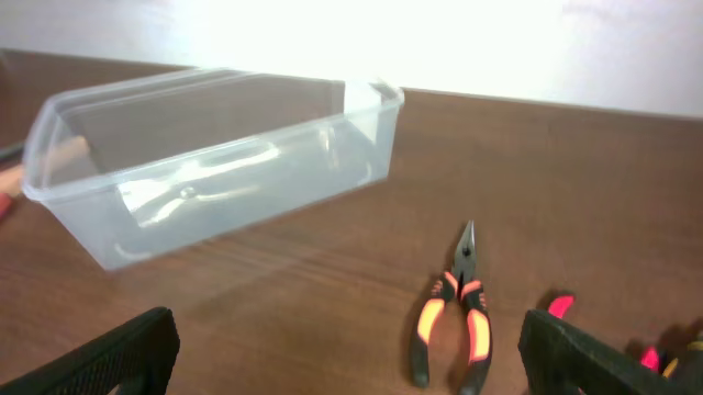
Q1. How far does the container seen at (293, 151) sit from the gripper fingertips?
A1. ~24.3cm.

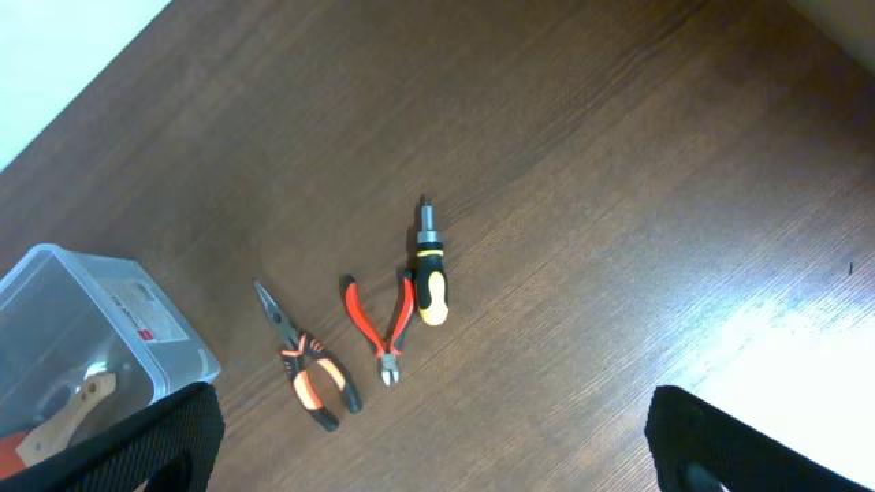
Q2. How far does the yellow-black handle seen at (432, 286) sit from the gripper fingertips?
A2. ~30.6cm.

